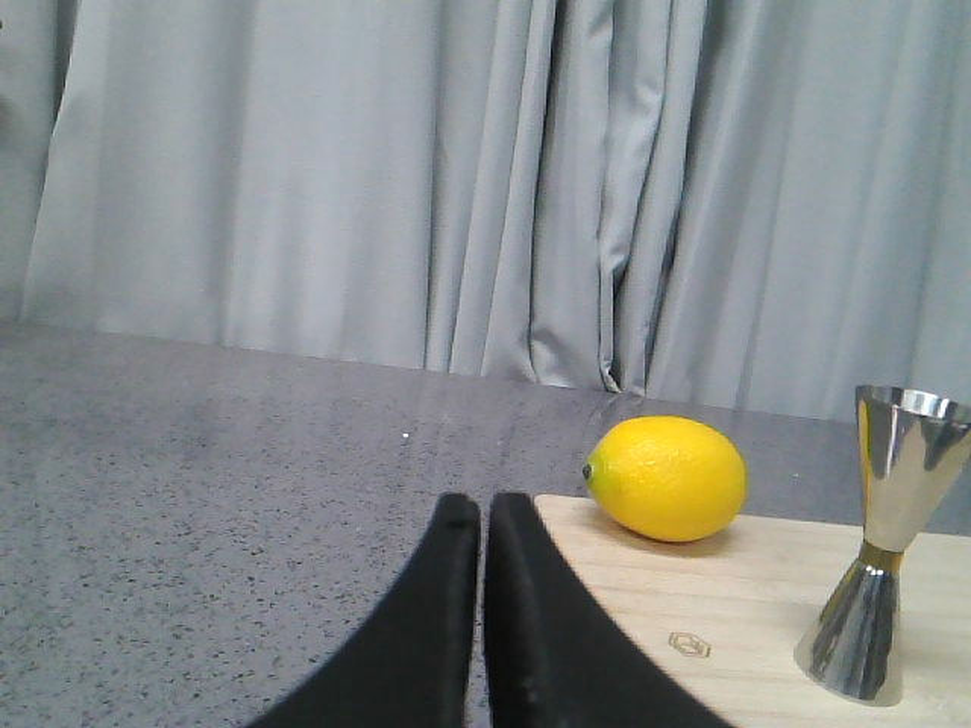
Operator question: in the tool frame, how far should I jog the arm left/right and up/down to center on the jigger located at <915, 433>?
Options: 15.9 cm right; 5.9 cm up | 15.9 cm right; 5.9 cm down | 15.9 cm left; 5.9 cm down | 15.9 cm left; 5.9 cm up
15.9 cm right; 5.9 cm down
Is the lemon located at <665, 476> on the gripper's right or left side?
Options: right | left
right
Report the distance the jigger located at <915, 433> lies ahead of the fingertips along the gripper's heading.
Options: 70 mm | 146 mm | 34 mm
146 mm
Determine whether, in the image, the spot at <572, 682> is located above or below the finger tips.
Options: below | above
below
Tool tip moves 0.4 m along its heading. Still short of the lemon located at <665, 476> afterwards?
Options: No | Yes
No
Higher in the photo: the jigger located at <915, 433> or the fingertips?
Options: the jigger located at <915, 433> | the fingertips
the jigger located at <915, 433>
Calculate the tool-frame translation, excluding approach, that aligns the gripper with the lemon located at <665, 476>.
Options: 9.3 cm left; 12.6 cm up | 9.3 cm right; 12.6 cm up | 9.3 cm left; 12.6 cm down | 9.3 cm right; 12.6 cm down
9.3 cm right; 12.6 cm down
